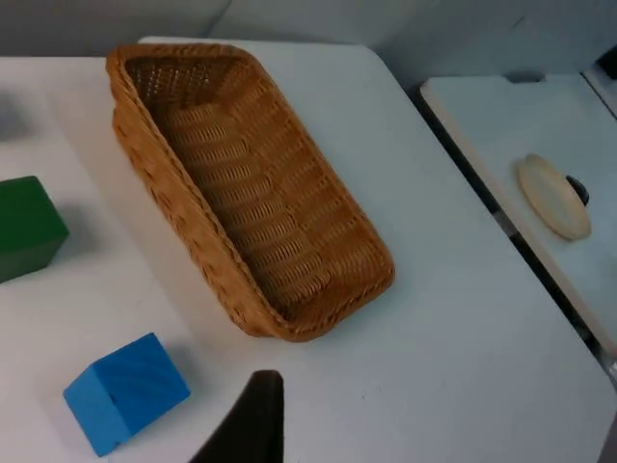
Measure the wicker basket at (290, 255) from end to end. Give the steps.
Real size ~ 29.4 cm
Opposite edges: (154, 45), (335, 324)
Apparent size = sqrt((335 - 154)**2 + (324 - 45)**2) = 333 px
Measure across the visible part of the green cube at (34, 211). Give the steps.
Real size ~ 6.5 cm
Opposite edges: (34, 177), (34, 270)
Apparent size = 270 - 177 = 93 px
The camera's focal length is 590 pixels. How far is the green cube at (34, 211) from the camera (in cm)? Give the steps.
Distance = focal length * real size / apparent size = 590 * 6.5 / 93 = 41.2 cm
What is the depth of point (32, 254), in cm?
39.2
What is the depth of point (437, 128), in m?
1.123
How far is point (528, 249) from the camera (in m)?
1.035
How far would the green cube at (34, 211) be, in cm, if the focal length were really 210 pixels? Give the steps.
Distance = focal length * real size / apparent size = 210 * 6.5 / 93 = 14.7 cm
